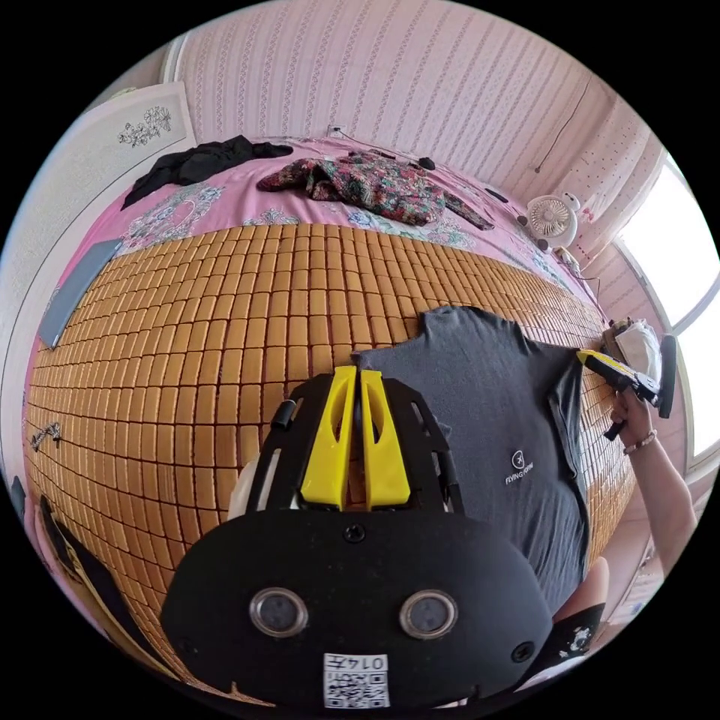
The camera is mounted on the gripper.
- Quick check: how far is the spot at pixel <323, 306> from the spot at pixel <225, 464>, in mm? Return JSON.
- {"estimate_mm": 197}
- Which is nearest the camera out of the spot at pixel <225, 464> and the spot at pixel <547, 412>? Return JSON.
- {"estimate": "spot at pixel <225, 464>"}
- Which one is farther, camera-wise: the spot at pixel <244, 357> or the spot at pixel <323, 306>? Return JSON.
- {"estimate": "spot at pixel <323, 306>"}
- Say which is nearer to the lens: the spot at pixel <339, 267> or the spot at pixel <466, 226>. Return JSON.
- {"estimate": "spot at pixel <339, 267>"}
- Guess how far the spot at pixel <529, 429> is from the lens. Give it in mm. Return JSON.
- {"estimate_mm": 240}
